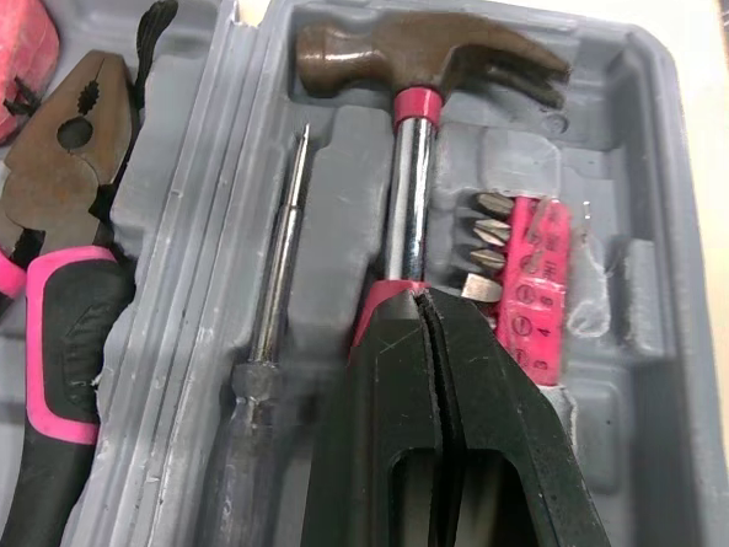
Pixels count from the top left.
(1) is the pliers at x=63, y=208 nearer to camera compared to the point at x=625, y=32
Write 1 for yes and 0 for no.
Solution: 1
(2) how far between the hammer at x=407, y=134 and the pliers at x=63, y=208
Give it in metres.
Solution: 0.087 metres
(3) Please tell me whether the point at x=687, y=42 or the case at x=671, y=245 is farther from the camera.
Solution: the point at x=687, y=42
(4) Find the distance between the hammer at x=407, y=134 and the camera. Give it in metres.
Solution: 0.127 metres
